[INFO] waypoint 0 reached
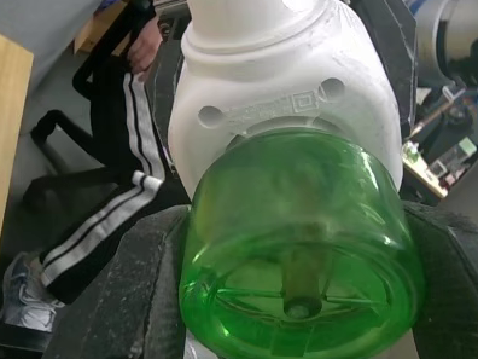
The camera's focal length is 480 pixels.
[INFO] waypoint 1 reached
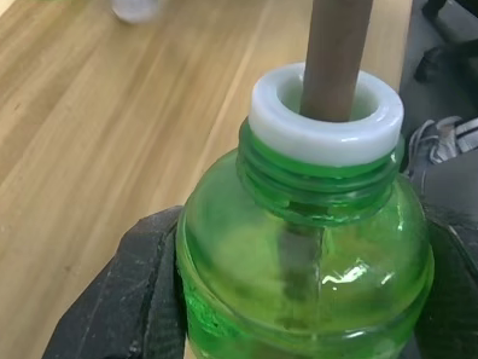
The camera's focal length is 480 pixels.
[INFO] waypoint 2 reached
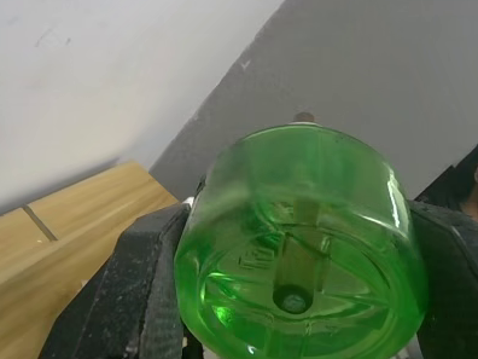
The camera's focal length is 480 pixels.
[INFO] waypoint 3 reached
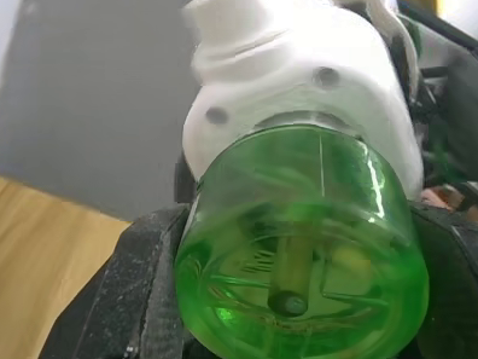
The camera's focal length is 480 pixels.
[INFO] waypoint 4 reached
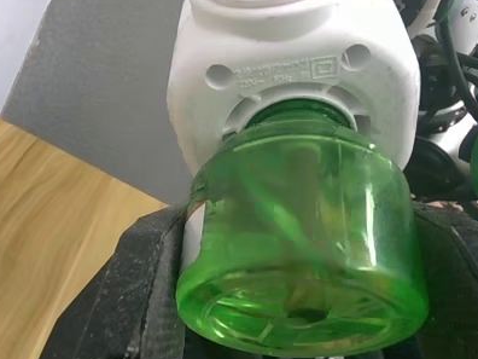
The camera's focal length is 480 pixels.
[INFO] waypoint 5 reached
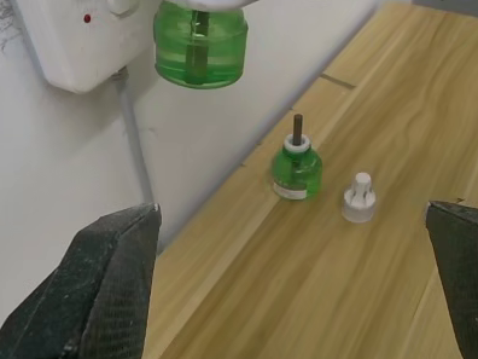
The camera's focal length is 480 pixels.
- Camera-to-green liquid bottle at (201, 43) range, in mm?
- 193mm
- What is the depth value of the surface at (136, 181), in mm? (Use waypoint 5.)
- 395mm
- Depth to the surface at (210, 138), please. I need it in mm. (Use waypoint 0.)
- 104mm
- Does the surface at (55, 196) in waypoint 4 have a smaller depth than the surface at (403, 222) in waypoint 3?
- No
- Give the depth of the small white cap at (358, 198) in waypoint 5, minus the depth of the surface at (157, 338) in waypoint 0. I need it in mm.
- 318mm
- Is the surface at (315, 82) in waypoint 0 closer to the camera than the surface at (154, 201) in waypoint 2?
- Yes
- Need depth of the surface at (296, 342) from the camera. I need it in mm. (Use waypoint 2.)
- 89mm
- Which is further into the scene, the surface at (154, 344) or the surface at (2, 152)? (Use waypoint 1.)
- The surface at (2, 152)
